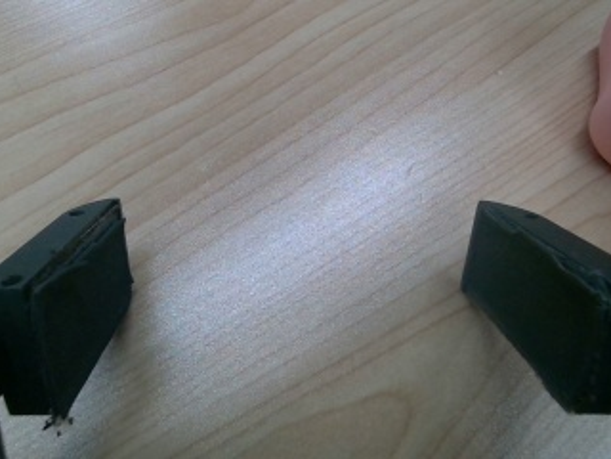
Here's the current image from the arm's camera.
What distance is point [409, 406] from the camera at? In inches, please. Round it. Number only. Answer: 4
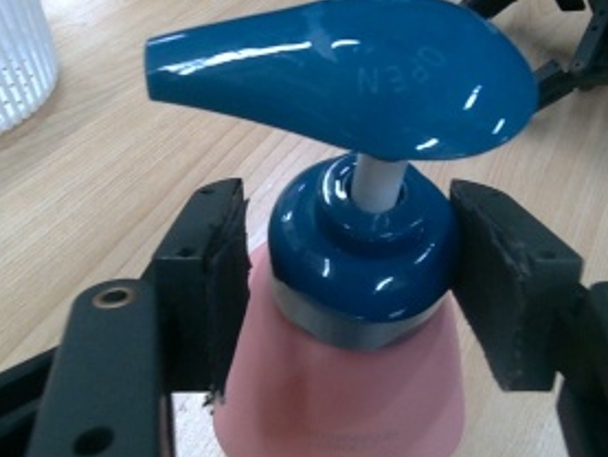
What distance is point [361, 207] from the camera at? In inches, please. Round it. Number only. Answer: 3
